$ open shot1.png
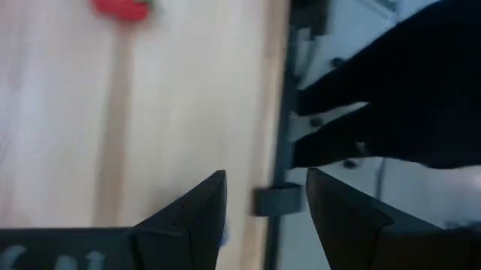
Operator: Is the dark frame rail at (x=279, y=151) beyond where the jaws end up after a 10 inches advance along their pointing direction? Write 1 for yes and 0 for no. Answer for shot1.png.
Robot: 0
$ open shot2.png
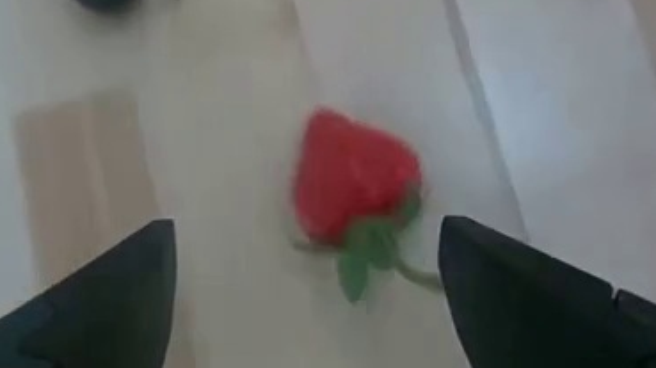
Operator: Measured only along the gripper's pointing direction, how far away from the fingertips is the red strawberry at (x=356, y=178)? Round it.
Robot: 1 inch
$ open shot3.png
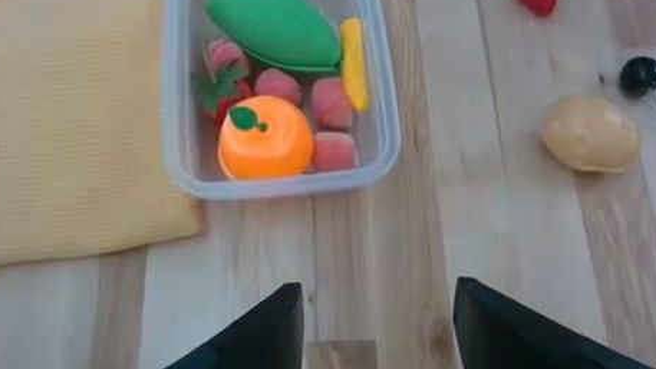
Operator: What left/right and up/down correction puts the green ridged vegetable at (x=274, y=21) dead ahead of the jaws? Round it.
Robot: 2 inches left, 3 inches up
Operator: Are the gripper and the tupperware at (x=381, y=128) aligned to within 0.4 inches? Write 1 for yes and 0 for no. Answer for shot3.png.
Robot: 0
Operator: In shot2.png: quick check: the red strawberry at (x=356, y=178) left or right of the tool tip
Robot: Right
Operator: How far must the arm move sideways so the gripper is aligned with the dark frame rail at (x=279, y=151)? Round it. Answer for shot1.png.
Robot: 1 inch right
